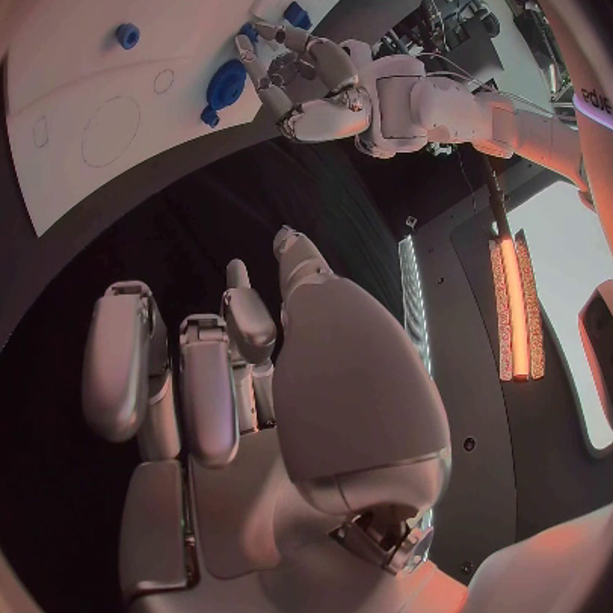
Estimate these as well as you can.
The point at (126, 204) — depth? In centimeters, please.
approx. 19.8 cm
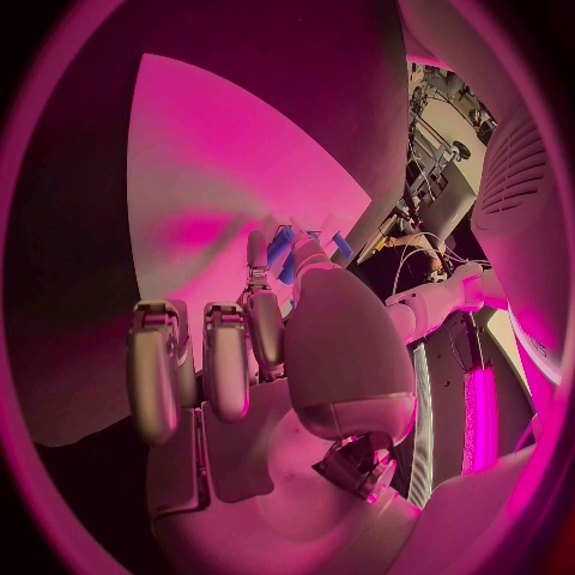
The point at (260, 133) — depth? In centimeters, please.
approx. 8.0 cm
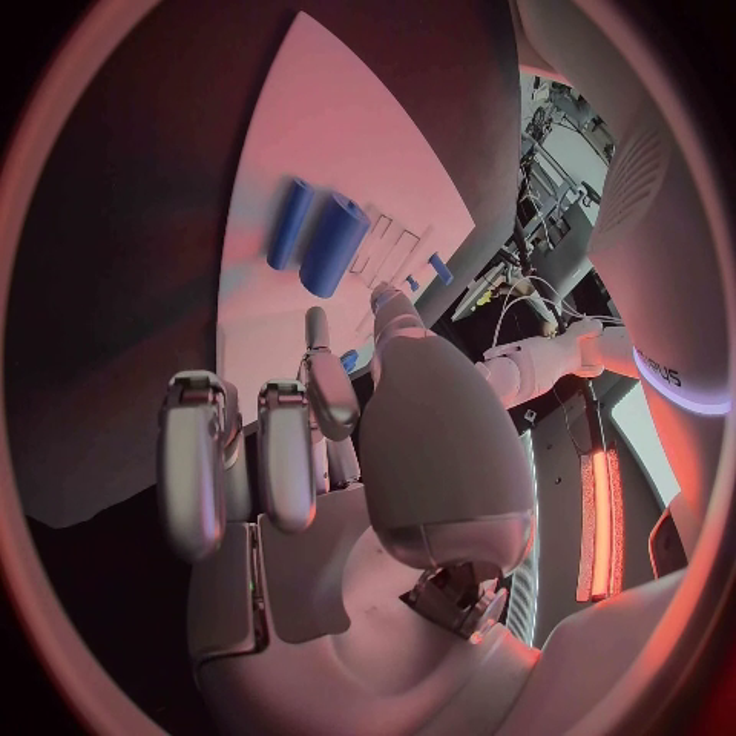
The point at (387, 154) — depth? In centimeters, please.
approx. 12.2 cm
